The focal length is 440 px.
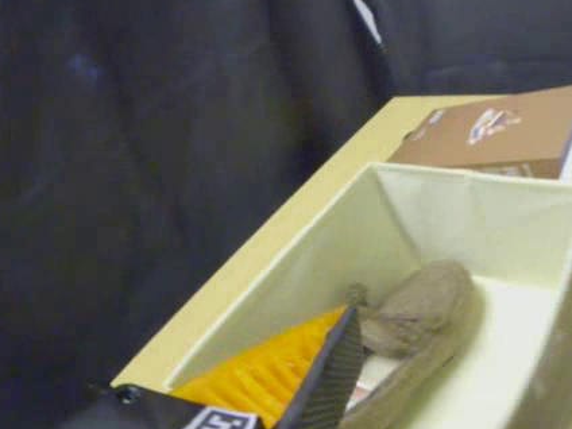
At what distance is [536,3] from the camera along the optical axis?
2.134 ft

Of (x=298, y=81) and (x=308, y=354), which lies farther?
(x=298, y=81)

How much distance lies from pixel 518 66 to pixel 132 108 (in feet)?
2.544

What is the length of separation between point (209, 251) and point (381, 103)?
1.906ft

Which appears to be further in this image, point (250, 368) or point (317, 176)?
point (317, 176)

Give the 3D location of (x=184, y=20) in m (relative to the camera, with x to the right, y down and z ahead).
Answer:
(-0.215, -0.371, 0.723)

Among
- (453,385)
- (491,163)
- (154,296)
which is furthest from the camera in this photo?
(154,296)

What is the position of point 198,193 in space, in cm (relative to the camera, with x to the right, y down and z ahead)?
(-16.7, -3.9, 83.1)

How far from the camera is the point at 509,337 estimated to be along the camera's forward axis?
0.344 meters

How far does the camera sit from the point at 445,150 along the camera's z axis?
0.541m

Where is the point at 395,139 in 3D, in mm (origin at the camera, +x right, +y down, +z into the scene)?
(195, -153, 763)

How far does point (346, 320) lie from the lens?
0.146m

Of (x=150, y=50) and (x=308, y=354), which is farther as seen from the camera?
(x=150, y=50)

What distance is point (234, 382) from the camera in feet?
0.376

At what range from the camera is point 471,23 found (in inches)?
31.22

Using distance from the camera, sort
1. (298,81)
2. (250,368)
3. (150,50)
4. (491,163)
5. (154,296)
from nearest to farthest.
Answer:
1. (250,368)
2. (491,163)
3. (150,50)
4. (154,296)
5. (298,81)

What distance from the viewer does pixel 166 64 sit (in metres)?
0.732

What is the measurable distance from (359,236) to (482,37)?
712mm

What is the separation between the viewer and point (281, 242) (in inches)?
28.46

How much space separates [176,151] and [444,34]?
64.4cm

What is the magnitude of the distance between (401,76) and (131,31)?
0.678 metres

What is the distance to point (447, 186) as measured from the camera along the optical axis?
321 mm

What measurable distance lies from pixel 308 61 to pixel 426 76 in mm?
311
